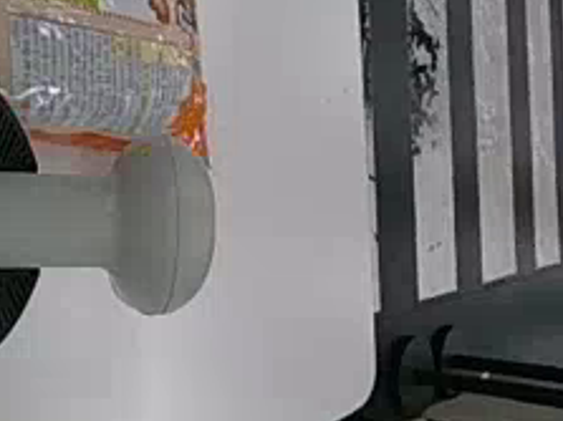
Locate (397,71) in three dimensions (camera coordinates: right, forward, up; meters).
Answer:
(0.462, 2.317, 0.567)

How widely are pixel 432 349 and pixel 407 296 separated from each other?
335 mm

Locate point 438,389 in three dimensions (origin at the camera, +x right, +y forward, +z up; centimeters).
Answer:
(65.4, 242.7, -76.5)

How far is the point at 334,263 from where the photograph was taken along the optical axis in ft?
1.754

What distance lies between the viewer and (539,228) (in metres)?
3.754

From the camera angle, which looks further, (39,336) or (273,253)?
(273,253)

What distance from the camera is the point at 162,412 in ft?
1.192

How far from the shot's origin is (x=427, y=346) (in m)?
2.335

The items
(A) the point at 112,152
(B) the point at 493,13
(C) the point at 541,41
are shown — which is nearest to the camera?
(A) the point at 112,152

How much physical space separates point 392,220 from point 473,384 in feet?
2.187

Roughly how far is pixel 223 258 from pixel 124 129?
154mm

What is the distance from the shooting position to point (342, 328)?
0.541 meters

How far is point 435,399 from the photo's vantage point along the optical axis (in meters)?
2.400

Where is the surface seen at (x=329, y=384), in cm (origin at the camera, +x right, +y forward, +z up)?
(4.3, 52.2, -16.3)

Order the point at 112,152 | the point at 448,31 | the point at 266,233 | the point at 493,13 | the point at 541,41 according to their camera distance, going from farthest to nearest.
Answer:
the point at 541,41, the point at 493,13, the point at 448,31, the point at 266,233, the point at 112,152

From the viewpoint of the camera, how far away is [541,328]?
3.721 metres

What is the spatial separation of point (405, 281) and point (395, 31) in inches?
40.00

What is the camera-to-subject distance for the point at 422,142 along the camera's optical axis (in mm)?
2476

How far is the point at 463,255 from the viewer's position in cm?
276.5

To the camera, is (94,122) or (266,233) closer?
(94,122)

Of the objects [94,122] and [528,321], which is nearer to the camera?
[94,122]

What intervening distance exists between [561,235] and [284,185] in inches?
165.19

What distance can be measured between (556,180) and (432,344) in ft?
7.228
